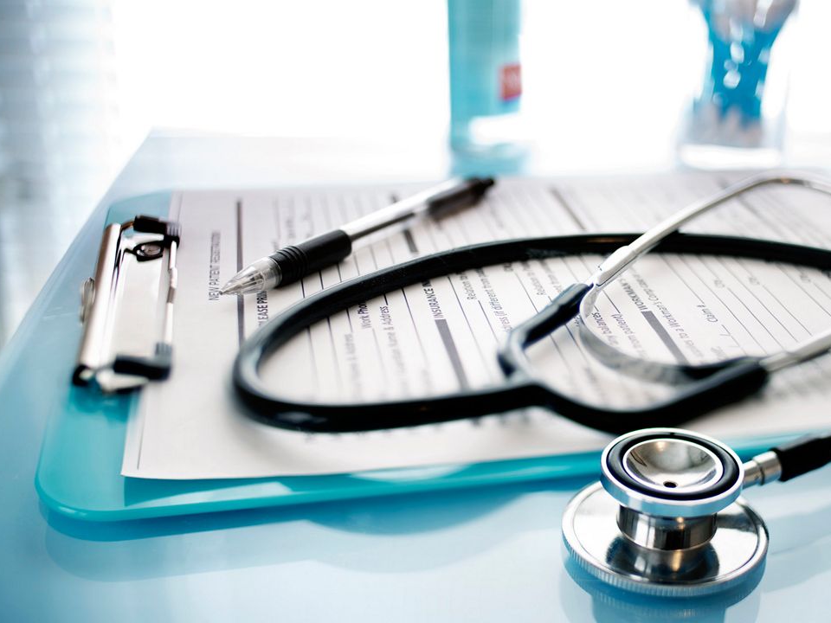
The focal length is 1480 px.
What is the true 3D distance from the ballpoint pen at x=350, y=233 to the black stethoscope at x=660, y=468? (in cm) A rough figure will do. 20 cm
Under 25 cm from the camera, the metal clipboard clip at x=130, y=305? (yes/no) No
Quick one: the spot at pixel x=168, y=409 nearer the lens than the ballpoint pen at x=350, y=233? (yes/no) Yes
